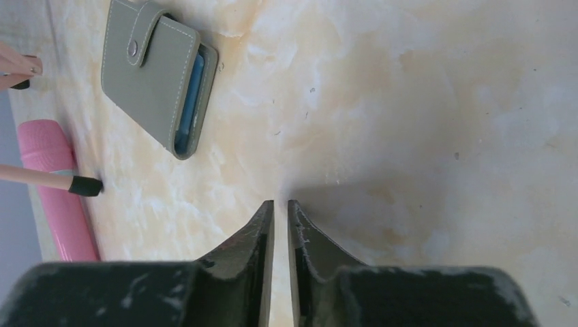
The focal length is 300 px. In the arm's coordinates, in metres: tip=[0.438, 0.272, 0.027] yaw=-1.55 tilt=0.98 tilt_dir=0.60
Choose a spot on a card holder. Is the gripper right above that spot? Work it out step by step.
Card holder: pixel (153, 47)
Going straight down, the gripper lands at: (289, 203)
Gap right in the picture ≈ -0.087 m
Gap up in the picture ≈ 0.089 m
Picture right, in the arm's axes = (cos(yaw), sin(yaw)) = (cos(-1.55), sin(-1.55)) = (0.021, -1.000)
Picture up, in the arm's axes = (-sin(yaw), cos(yaw)) = (1.000, 0.021)
Move = gap right · picture right + gap up · picture up = -0.087 · (0.021, -1.000) + 0.089 · (1.000, 0.021) = (0.087, 0.089) m
Goal = tip + move = (0.438, 0.272) + (0.087, 0.089) = (0.525, 0.361) m
Length of the move = √(0.087² + 0.089²) = 0.124 m
Lined up (within 0.02 m)? 0.124 ≥ 0.02, so no
